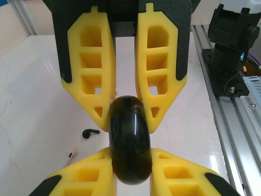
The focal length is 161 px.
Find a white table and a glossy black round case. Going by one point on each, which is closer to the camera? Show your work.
White table: pixel (33, 102), depth ≈ 39.2 cm
Glossy black round case: pixel (129, 147), depth ≈ 6.9 cm
Comparison: 6.9 < 39.2
Answer: glossy black round case
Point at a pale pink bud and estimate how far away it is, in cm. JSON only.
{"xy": [71, 154], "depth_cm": 27.1}
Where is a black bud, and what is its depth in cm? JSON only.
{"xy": [86, 133], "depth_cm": 30.3}
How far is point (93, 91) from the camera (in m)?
0.095
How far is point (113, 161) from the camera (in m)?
0.074
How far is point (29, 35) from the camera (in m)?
0.754
